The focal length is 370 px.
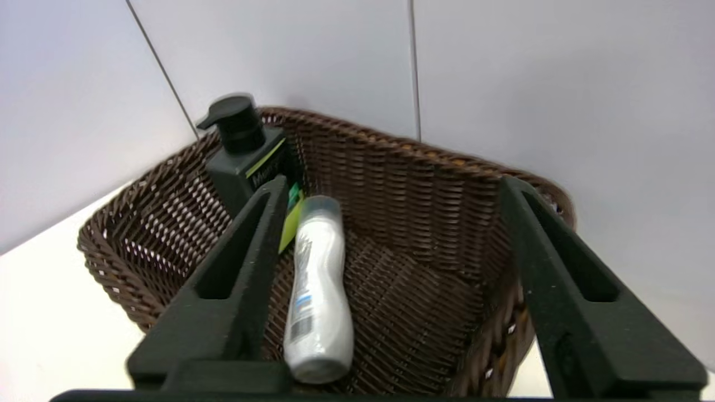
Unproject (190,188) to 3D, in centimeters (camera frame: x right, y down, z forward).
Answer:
(-15.4, -1.5, 32.8)

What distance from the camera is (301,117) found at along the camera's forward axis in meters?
0.32

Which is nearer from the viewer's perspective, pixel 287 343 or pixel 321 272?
pixel 287 343

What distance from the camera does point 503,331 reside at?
0.15 meters

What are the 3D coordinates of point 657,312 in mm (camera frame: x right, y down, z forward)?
(183, 66, 221)

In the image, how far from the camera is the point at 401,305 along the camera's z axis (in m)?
0.28

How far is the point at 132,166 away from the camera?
50.2 centimetres

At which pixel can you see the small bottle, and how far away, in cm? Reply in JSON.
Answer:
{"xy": [318, 285], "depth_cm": 25.9}

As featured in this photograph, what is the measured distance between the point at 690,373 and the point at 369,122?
0.25 meters

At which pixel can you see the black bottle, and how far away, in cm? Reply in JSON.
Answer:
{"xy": [246, 156], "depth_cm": 27.8}

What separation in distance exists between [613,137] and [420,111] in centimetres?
11.3

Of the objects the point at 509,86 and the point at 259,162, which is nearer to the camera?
the point at 509,86

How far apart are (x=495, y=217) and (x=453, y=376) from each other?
10.8cm

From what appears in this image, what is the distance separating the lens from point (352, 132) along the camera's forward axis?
0.959ft

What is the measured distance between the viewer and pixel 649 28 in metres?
0.14

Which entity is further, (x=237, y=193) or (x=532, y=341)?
(x=237, y=193)

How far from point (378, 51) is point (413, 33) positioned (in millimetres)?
32

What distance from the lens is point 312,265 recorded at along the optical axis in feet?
0.89

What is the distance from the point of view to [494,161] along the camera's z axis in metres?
0.23
